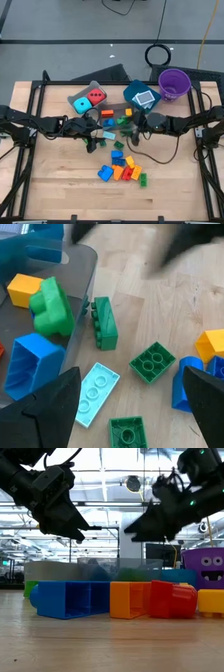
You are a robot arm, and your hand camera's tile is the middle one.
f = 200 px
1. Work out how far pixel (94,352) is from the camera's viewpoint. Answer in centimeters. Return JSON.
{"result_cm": 25.5}
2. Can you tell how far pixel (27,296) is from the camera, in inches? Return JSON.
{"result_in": 10.3}
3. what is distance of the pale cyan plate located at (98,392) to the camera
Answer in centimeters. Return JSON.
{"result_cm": 21.5}
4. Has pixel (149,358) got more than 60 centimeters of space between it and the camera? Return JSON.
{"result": false}
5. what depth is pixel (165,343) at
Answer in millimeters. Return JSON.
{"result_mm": 273}
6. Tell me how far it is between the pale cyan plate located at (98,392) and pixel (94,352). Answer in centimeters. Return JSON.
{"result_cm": 5.6}
